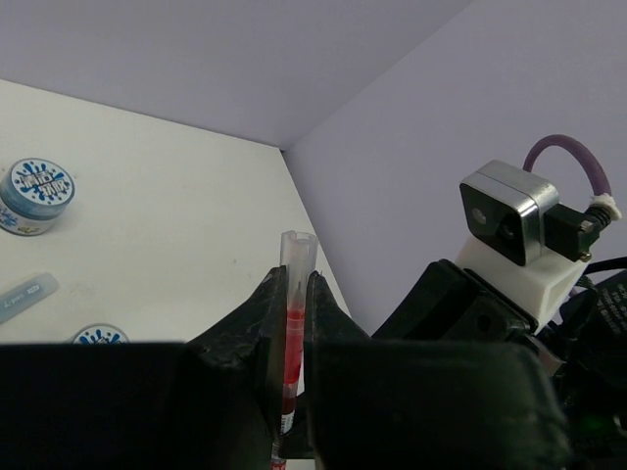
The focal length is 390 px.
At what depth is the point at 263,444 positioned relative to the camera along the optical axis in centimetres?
7.8

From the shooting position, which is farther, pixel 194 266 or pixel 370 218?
pixel 370 218

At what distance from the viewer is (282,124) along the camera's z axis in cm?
90.2

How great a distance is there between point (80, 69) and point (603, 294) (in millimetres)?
663

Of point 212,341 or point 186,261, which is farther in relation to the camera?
point 186,261

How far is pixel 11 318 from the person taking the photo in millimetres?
399

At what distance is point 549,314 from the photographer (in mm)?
184

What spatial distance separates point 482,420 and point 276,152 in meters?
0.980

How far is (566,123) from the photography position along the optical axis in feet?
2.238

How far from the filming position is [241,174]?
82.0cm

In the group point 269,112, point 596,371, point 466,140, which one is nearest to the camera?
point 596,371

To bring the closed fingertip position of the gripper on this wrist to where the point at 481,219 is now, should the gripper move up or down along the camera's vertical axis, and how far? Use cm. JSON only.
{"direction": "up", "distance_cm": 2.6}

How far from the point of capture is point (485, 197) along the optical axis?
182 millimetres

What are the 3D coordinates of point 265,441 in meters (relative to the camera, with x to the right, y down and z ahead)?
(-0.010, 0.043, 0.081)

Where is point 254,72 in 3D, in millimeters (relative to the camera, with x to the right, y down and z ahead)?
(-109, -305, 705)

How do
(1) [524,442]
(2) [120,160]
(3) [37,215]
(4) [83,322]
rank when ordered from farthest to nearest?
(2) [120,160] → (4) [83,322] → (3) [37,215] → (1) [524,442]

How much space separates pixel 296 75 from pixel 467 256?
0.649 meters

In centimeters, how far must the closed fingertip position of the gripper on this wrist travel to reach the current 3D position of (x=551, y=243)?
12.3

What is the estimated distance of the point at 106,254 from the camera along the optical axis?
511 mm

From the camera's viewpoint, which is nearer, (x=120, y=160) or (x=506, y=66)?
(x=120, y=160)

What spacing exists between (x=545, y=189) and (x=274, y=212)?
2.295 ft

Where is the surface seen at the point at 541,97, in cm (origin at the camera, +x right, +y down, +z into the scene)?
(42.0, -26.0, 70.3)

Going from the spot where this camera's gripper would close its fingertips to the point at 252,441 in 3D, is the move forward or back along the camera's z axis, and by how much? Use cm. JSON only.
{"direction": "back", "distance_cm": 7.9}

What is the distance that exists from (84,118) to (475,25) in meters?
0.738

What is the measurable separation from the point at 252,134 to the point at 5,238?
0.558 metres

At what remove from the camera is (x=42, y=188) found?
1.362ft

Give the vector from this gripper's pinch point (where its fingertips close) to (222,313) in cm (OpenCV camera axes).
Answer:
(-13.8, 10.3, 46.2)
